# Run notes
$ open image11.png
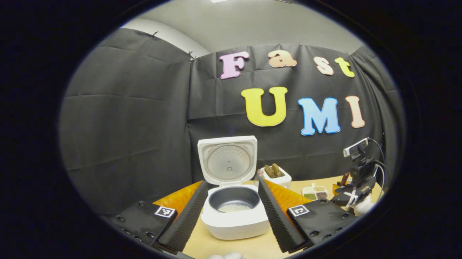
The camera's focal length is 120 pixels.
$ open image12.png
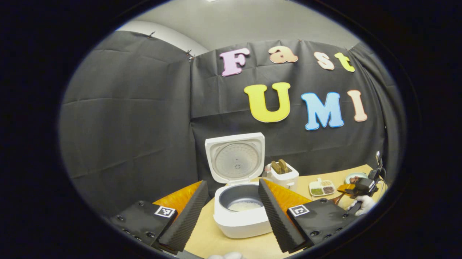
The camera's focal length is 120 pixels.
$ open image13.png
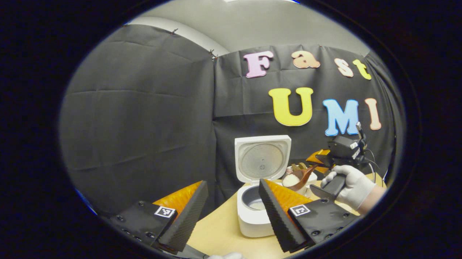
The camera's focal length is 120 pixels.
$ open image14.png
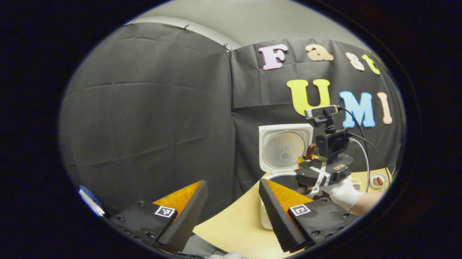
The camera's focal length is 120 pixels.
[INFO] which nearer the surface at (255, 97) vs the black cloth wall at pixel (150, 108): the black cloth wall at pixel (150, 108)
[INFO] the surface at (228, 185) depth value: 99.3 centimetres
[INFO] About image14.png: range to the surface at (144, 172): 49.2 centimetres
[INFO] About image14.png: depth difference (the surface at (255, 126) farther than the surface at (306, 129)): 57.9 centimetres
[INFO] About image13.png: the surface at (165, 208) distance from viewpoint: 6.2 centimetres
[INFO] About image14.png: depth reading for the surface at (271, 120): 93.8 centimetres
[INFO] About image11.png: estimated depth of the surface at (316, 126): 70.9 centimetres
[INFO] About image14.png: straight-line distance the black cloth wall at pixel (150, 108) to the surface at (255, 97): 84.7 centimetres
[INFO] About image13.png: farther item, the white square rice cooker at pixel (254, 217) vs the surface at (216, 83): the surface at (216, 83)
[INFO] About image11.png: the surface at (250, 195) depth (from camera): 47.0 centimetres
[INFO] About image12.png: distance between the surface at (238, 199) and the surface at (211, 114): 80.0 centimetres
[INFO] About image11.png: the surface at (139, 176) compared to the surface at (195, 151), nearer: the surface at (139, 176)
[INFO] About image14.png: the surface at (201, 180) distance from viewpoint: 78.6 centimetres
